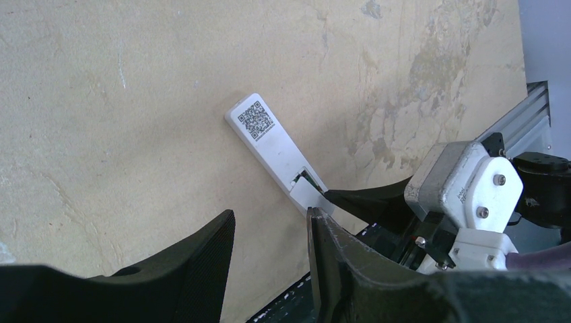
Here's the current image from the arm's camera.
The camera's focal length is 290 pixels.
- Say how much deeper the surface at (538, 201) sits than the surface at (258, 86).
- 81 mm.
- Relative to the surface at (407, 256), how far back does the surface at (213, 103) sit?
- 78 mm.
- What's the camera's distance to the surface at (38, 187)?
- 208 mm.
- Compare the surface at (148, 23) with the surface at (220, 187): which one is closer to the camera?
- The surface at (148, 23).
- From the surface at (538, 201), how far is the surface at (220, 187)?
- 395 mm.
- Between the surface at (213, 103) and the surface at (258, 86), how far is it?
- 48 mm.
